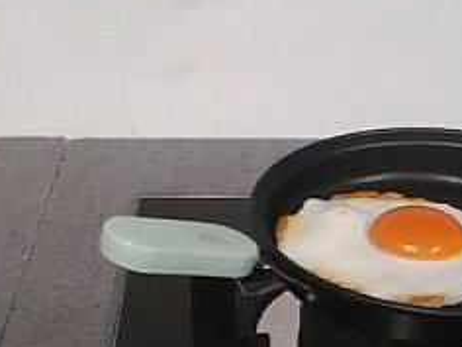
**Question:** What would the pale green handle @ (143, 244) measure tip to tip?
a. 0.06 m b. 0.13 m
**Answer:** a.

**Question:** What's the distance from my viewpoint to the egg @ (396, 247)?
a. 0.43 m b. 0.79 m c. 0.12 m d. 0.23 m
**Answer:** a.

**Question:** From the egg @ (396, 247), how far is the pale green handle @ (143, 244)?
a. 0.06 m b. 0.04 m c. 0.13 m d. 0.09 m
**Answer:** c.

